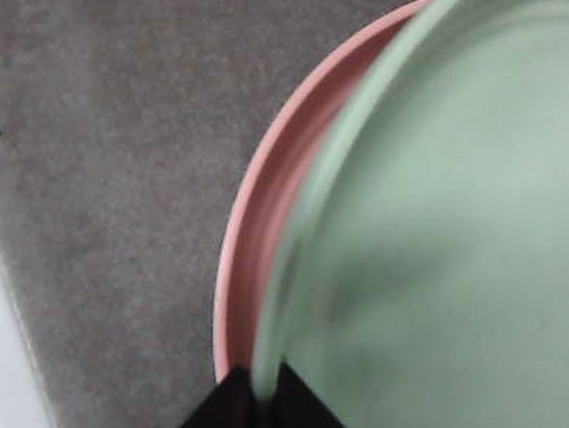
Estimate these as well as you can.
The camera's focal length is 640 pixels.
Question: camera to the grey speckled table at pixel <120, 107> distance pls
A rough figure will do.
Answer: Around 20 centimeters.

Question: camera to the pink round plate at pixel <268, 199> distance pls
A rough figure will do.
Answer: Around 20 centimeters.

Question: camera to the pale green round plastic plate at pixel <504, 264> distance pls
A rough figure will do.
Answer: Around 15 centimeters.

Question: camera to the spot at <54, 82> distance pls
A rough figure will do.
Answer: Around 20 centimeters.

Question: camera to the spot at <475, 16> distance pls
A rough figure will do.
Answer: Around 13 centimeters.

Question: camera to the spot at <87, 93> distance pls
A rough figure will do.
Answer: Around 20 centimeters.

